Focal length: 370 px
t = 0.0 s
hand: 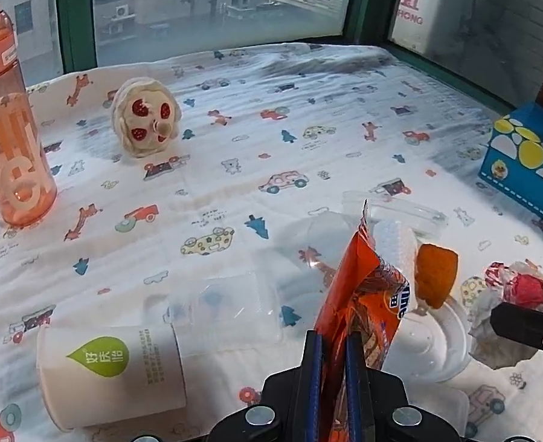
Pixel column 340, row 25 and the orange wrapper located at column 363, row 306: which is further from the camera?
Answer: Pixel column 340, row 25, I'd say.
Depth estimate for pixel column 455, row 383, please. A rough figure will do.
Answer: Looks like 0.23 m.
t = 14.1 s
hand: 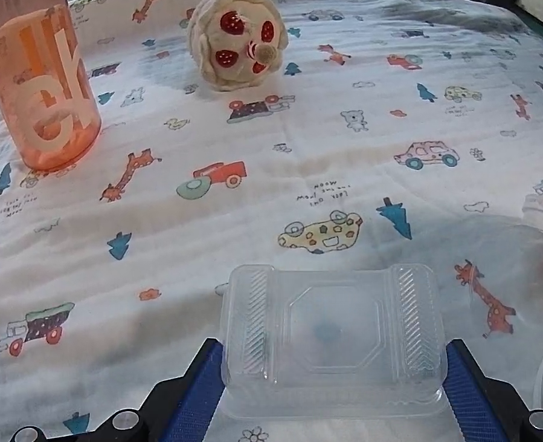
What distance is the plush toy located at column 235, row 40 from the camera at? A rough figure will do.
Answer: That's 0.26 m.
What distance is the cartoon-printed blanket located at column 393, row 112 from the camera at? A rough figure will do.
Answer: Roughly 0.29 m from the viewpoint.
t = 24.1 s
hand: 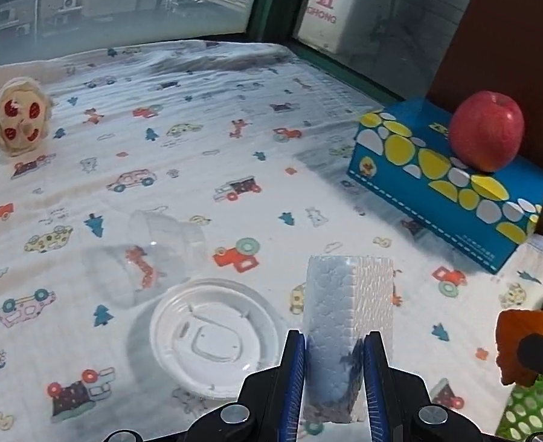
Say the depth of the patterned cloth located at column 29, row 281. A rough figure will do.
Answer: I'd estimate 0.26 m.
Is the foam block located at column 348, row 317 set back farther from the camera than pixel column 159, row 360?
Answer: Nope.
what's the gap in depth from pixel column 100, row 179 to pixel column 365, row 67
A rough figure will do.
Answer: Pixel column 365, row 67 sits 0.65 m further back.
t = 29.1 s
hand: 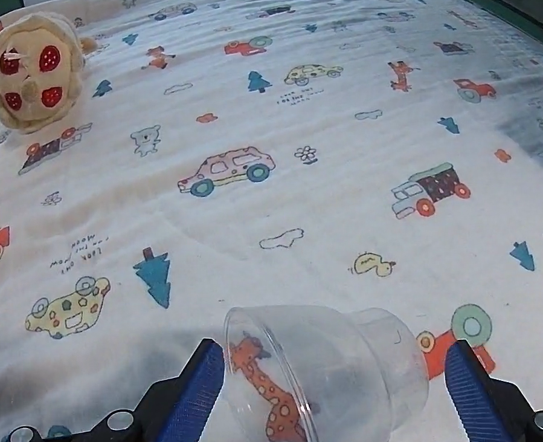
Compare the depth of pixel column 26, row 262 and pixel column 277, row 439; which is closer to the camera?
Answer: Pixel column 277, row 439 is closest.
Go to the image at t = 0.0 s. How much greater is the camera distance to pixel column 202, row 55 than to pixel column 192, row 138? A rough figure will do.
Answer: 0.16 m, approximately.
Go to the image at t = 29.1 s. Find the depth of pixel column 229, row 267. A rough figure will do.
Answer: Roughly 0.17 m.
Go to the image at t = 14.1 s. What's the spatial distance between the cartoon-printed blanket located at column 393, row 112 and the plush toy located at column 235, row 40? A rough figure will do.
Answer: It's about 0.14 m.
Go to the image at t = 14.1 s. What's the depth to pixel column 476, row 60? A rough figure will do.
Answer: Estimated at 0.38 m.
